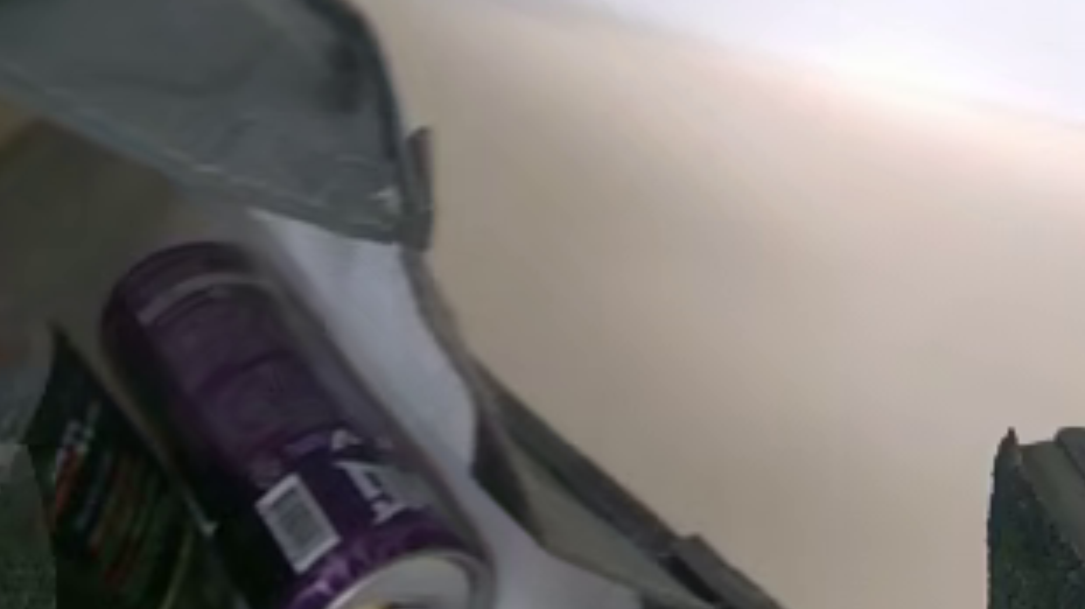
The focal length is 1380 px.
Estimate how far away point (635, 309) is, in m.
0.447
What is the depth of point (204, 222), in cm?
49.6
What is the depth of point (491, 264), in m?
0.471
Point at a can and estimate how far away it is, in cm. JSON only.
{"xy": [355, 565], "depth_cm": 33.6}
